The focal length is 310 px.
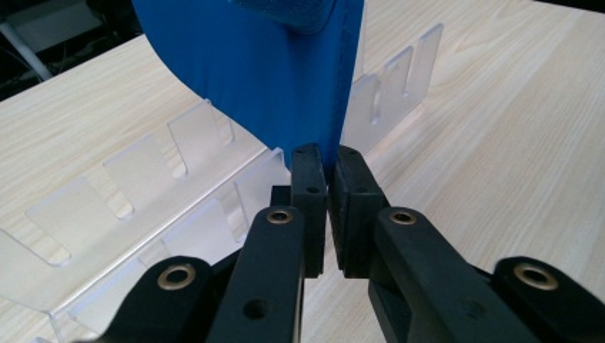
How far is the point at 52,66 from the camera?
1235 millimetres

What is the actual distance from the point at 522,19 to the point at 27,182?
503mm

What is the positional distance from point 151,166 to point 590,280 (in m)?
0.247

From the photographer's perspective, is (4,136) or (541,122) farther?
(4,136)

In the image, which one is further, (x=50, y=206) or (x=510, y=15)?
(x=510, y=15)

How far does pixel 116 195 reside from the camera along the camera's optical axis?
23.4cm

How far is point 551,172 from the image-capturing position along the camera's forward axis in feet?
0.679

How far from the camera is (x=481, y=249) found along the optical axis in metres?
0.179

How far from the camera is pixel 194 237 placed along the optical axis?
0.140m

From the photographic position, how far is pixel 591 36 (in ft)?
0.992

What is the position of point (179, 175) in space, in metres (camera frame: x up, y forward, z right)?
(-0.002, 0.200, -0.080)

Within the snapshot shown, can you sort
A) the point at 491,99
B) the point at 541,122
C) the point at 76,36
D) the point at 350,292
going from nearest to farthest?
the point at 350,292
the point at 541,122
the point at 491,99
the point at 76,36

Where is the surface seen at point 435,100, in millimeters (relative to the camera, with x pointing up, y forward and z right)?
(61, 264, 114)

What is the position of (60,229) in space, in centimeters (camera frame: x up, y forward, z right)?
(-3.0, 16.1, -12.7)

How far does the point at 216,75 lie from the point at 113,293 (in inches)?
4.74

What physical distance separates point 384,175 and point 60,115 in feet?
1.038

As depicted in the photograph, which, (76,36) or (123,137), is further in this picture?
(76,36)

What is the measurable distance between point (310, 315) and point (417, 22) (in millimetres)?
334

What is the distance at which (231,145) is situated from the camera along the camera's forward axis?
0.730 ft

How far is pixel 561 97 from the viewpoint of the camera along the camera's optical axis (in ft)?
0.824

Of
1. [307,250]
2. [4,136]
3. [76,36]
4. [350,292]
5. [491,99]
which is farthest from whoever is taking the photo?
[76,36]

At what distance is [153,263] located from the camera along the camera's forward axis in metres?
0.122

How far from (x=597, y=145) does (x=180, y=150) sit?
284 millimetres
